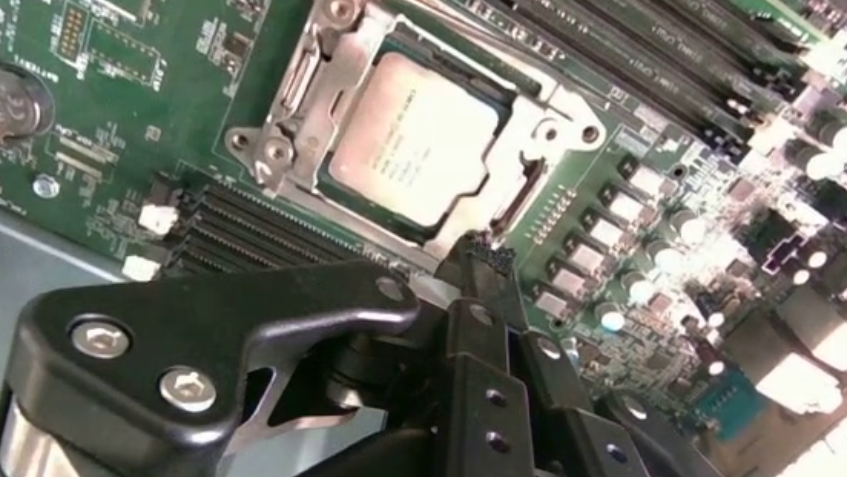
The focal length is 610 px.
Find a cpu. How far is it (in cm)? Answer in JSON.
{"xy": [402, 132], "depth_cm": 18.1}
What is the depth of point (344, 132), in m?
0.182
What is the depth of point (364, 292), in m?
0.111
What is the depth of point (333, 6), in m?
0.165
